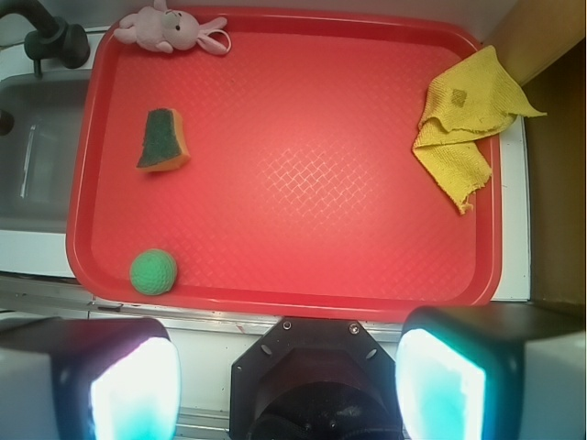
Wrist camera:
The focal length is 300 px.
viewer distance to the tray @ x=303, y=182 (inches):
11.7
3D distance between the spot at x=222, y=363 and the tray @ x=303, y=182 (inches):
7.4
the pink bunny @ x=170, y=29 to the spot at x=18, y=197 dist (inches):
9.3
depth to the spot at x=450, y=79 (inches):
11.2
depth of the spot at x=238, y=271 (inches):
11.4
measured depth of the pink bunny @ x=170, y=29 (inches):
11.2
